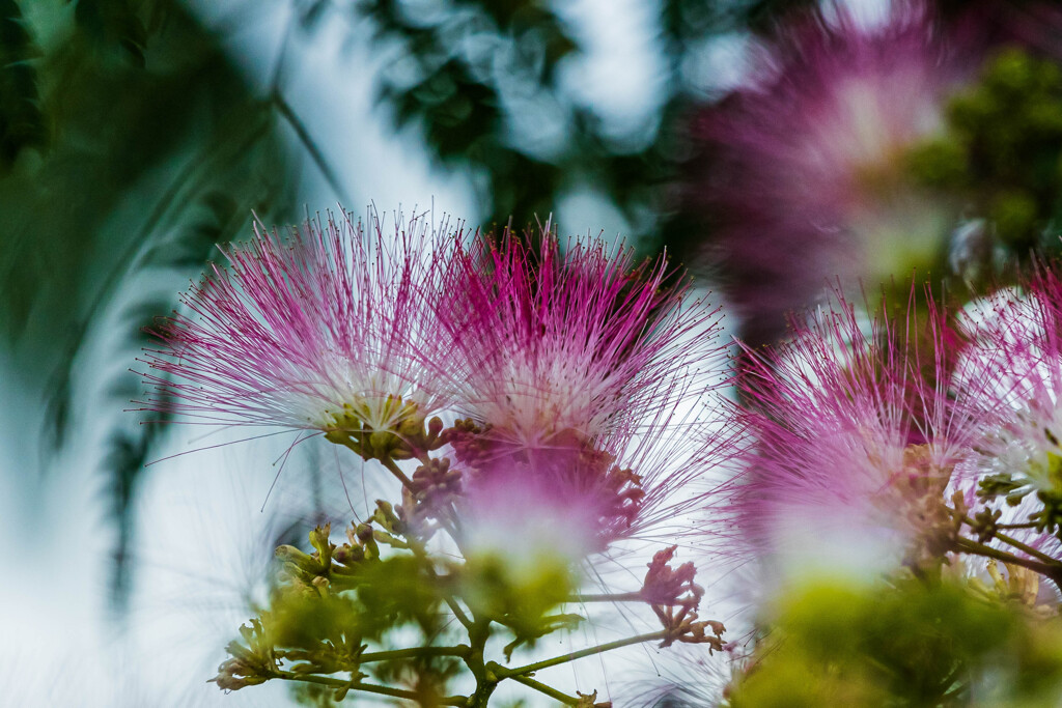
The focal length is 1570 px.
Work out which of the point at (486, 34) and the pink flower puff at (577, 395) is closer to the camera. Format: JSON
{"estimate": "pink flower puff at (577, 395)"}
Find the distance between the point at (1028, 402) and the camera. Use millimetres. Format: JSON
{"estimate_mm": 240}
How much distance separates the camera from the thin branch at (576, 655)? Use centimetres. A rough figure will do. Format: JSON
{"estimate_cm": 23}
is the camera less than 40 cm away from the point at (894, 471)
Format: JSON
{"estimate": true}
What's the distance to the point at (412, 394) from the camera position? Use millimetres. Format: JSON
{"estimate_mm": 243}
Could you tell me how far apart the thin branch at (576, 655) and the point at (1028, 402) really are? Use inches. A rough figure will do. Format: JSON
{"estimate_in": 3}
